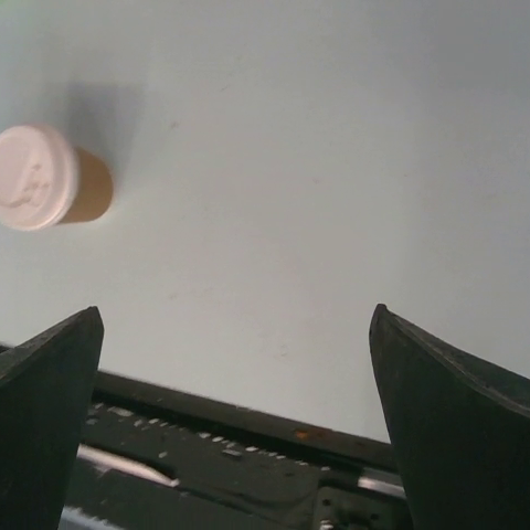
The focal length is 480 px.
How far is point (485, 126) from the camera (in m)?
0.366
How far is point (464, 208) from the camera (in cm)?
37.3
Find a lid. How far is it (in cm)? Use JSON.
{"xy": [29, 165], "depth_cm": 37.4}
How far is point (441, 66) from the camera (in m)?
0.373
